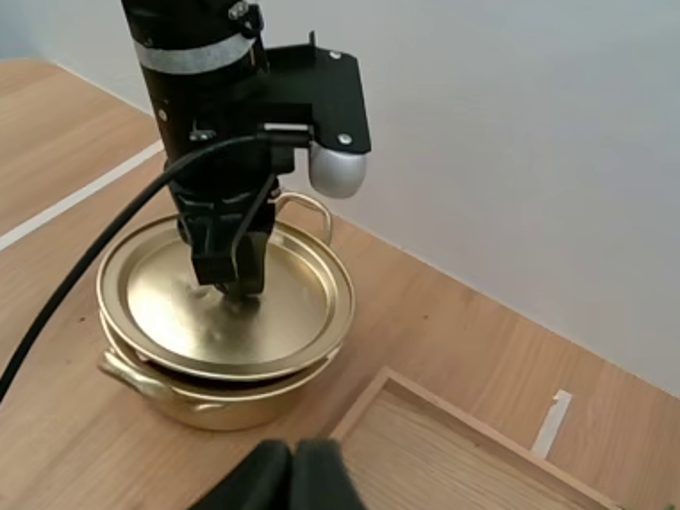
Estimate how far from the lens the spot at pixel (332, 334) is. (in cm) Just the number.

46.1

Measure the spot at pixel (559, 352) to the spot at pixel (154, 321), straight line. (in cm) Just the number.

33.9

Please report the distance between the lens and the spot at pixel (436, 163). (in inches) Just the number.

22.6

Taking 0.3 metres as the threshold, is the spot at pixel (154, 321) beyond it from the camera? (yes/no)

Yes.

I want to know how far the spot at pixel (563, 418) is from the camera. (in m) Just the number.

0.534

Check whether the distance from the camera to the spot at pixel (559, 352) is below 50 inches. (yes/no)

Yes.

